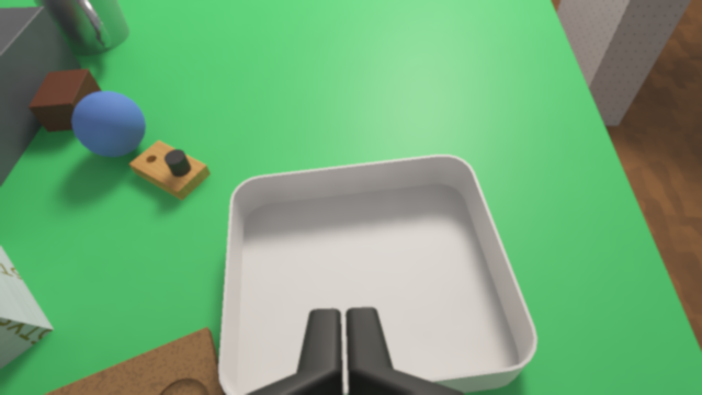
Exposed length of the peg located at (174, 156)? 0.6 inches
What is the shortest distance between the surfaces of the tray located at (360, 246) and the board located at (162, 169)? 2.3 inches
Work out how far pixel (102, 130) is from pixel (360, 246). 9.2 inches
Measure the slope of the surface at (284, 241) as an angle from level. 0°
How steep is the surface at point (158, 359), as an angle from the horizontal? 0°
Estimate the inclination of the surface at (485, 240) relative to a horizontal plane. 89°
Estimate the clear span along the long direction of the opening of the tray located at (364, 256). 7.0 inches
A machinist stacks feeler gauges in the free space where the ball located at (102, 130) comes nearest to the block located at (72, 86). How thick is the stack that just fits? 0.9 inches
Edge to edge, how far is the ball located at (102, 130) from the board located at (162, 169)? 0.4 inches
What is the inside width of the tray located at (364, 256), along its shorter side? 6.2 inches
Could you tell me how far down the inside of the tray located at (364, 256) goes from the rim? 1.3 inches
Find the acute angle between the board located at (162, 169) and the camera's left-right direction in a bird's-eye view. 33°
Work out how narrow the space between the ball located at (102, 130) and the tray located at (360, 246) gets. 4.9 inches
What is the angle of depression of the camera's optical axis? 52°
